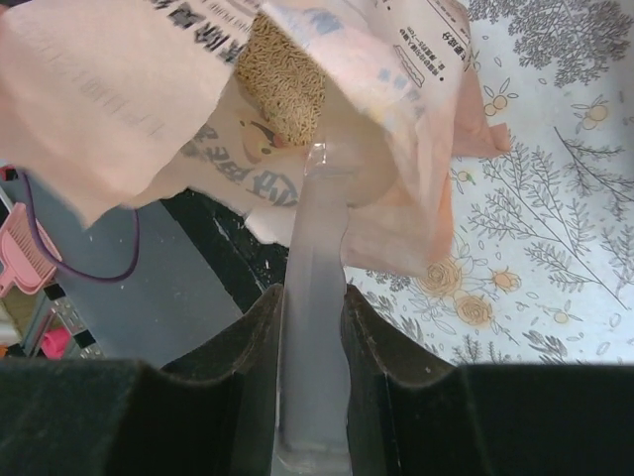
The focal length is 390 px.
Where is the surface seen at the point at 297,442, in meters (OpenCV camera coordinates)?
(-0.006, 0.057, 0.110)

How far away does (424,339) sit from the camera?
1.194 ft

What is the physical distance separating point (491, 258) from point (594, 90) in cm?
13.4

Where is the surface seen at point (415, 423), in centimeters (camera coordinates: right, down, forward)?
(1.3, 2.3, 4.9)

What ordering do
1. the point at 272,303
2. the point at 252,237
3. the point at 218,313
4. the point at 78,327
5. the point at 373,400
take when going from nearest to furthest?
the point at 373,400 < the point at 272,303 < the point at 252,237 < the point at 218,313 < the point at 78,327

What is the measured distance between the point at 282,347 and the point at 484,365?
0.095 meters

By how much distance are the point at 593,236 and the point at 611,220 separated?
15 millimetres

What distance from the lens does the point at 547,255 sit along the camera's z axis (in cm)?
29.1

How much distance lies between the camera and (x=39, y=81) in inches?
4.87

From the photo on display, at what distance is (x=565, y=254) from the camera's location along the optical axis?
11.21 inches

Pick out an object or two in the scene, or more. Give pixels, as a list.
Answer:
- clear plastic scoop (317, 218)

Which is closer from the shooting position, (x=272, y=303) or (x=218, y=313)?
(x=272, y=303)

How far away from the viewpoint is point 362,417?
79 mm

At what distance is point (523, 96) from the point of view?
0.892 feet

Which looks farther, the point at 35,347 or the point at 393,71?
the point at 35,347

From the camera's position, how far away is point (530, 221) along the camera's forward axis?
0.291m

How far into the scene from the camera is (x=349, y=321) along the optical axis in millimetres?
109

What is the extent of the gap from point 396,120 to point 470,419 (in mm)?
133
